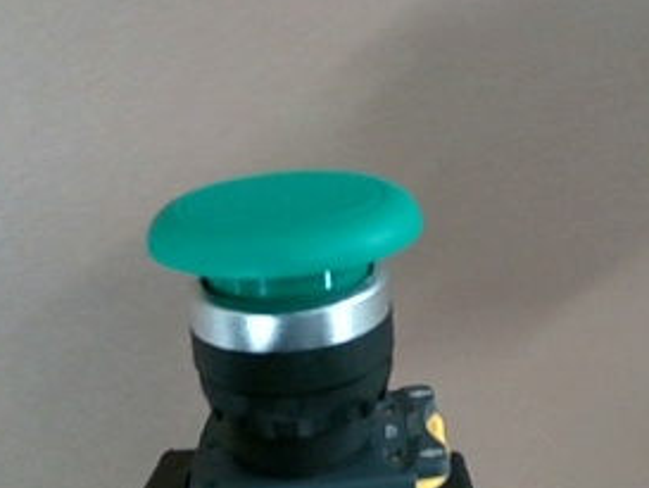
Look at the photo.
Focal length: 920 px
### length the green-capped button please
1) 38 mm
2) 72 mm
1

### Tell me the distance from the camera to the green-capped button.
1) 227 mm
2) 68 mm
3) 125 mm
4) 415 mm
3

